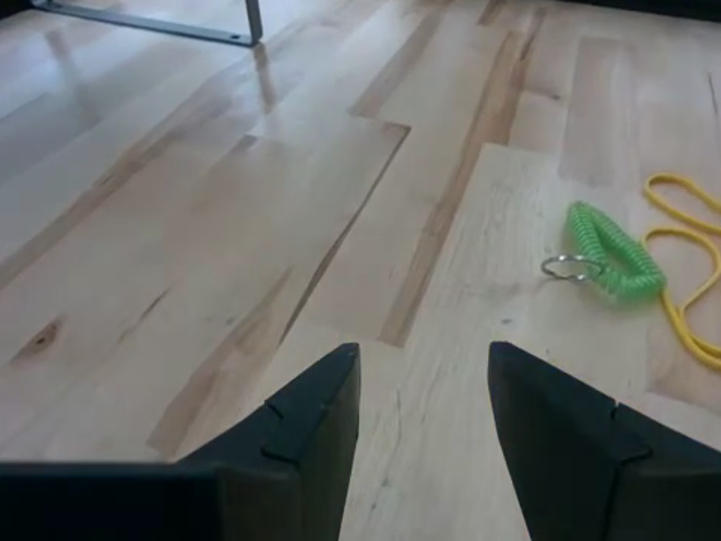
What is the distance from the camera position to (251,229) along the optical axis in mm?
225

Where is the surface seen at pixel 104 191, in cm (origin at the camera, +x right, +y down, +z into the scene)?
(-12.6, -3.9, 24.5)

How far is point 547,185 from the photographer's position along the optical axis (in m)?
0.247

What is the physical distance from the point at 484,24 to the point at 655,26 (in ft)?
0.498

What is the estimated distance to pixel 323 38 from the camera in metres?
0.381

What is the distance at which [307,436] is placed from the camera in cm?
6.4

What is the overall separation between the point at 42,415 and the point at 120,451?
32 mm

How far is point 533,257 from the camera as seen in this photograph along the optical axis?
211mm

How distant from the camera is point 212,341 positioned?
7.14 inches

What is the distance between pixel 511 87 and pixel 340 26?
0.159 m

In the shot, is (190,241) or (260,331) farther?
(190,241)

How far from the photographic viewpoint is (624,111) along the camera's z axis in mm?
303

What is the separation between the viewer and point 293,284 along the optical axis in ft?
0.660

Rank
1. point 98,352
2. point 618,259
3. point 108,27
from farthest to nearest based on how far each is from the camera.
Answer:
1. point 108,27
2. point 618,259
3. point 98,352

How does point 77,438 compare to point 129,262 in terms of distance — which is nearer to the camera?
point 77,438

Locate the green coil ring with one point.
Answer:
(613, 257)

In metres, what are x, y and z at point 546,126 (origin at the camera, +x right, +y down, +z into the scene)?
(0.112, -0.087, 0.289)

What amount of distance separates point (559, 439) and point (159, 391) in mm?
137
